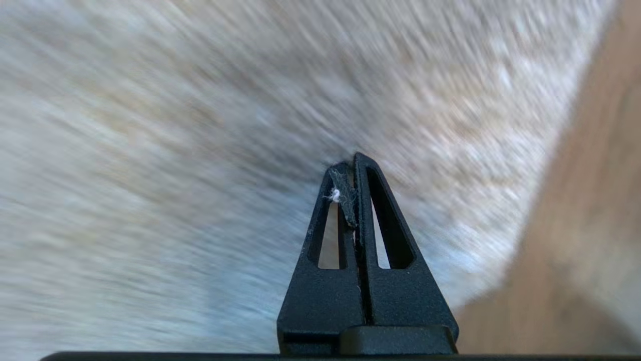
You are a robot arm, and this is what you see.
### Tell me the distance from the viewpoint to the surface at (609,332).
304 millimetres.

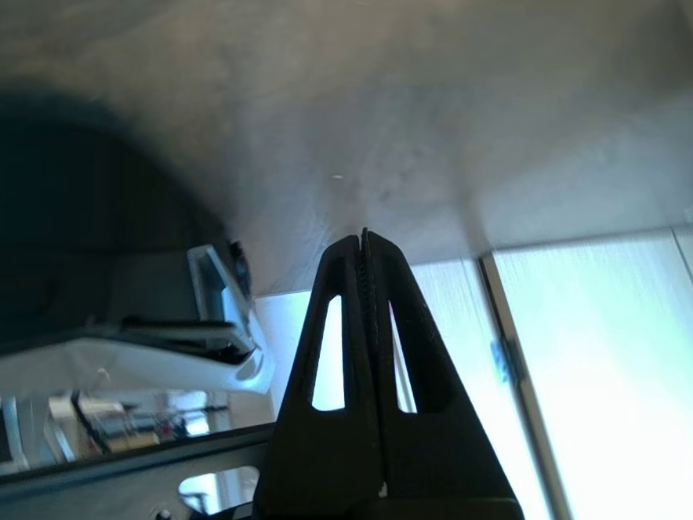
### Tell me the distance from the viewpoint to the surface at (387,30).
413 millimetres.

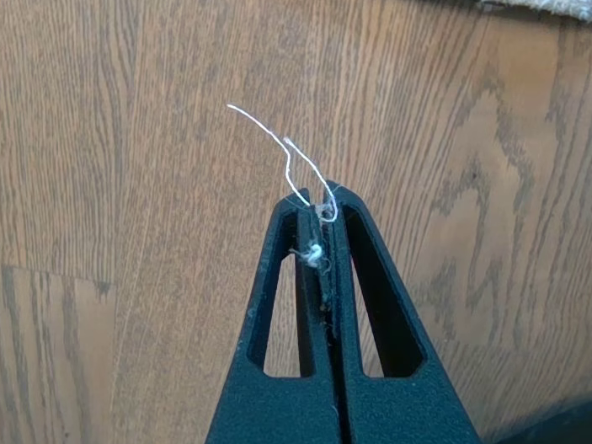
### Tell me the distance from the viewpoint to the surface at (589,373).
520 millimetres.

